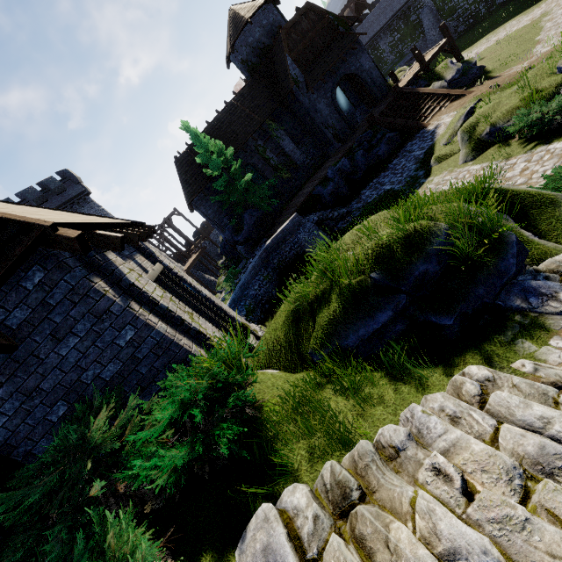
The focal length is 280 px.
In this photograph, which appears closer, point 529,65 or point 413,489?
point 413,489

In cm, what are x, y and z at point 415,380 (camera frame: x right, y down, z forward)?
(184, 136, 383)

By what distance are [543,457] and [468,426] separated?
1.96 ft

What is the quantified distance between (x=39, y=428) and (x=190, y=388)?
10.2 ft

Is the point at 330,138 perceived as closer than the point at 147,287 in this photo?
No

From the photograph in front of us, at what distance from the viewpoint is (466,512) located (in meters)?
2.15

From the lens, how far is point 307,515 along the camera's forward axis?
238 centimetres

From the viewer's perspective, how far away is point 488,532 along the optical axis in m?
2.00

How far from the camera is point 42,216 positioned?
4938 millimetres

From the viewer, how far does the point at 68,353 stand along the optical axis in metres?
4.38

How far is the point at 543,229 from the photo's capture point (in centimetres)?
578

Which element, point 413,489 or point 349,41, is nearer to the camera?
point 413,489

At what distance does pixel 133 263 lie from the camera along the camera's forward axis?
22.5 ft

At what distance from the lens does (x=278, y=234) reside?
1745cm

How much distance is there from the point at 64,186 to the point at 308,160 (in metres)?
27.0

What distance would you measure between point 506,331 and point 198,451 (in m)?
4.24

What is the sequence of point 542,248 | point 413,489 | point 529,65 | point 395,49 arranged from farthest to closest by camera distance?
point 395,49 → point 529,65 → point 542,248 → point 413,489

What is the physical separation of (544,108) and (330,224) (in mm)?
10540

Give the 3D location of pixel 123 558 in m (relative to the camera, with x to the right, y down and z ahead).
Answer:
(-1.42, 2.50, 2.52)

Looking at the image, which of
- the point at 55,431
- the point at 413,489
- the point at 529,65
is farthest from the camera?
the point at 529,65

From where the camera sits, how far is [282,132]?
2470 cm

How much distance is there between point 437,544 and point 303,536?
999 millimetres

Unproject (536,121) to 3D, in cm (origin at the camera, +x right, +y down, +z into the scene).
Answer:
(843, -525, 925)
